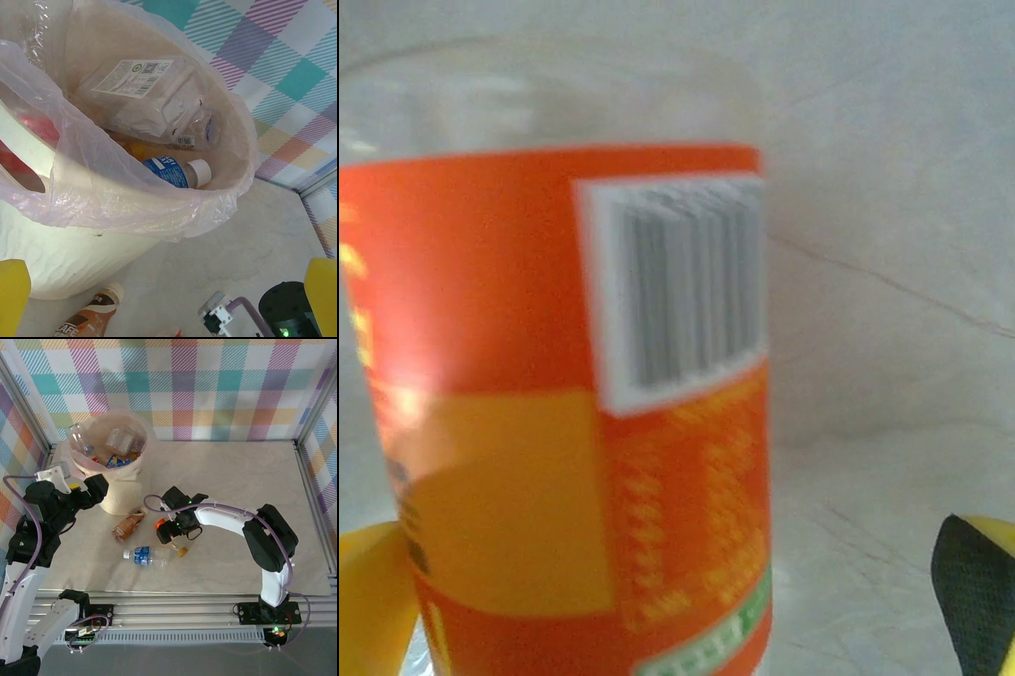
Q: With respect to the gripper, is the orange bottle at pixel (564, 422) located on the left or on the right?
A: left
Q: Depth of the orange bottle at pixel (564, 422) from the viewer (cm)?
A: 6.6cm
